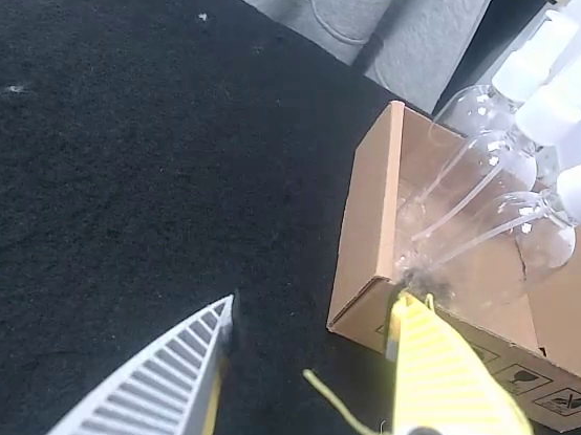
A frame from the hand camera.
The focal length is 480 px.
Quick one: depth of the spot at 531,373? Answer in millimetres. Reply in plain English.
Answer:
It's roughly 225 millimeters from the lens.
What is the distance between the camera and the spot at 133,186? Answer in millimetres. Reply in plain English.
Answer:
I'd say 231 millimeters.
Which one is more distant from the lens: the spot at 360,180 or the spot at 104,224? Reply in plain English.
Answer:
The spot at 360,180 sits farther back.
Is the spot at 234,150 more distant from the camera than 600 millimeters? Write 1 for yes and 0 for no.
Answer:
0
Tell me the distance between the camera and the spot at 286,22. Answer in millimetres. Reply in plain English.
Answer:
It's about 560 millimeters away.
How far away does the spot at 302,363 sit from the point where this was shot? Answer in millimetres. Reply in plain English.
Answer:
I'd say 215 millimeters.
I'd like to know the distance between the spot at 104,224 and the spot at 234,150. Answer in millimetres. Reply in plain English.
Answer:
It comes to 92 millimeters.
